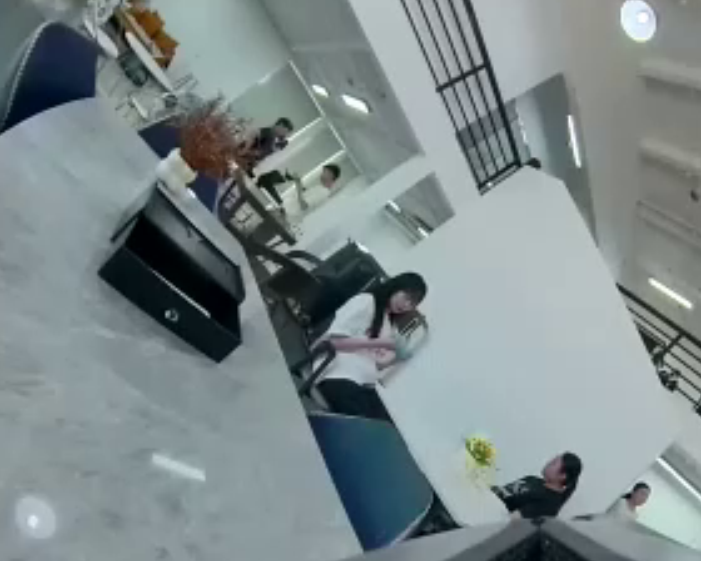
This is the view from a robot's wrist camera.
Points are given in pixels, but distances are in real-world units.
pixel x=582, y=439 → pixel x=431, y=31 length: 4.4 m
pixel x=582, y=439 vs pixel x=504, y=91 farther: Pixel x=504, y=91
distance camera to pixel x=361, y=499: 0.7 m
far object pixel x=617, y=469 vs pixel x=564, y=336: Pixel x=564, y=336
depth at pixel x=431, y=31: 3.9 m
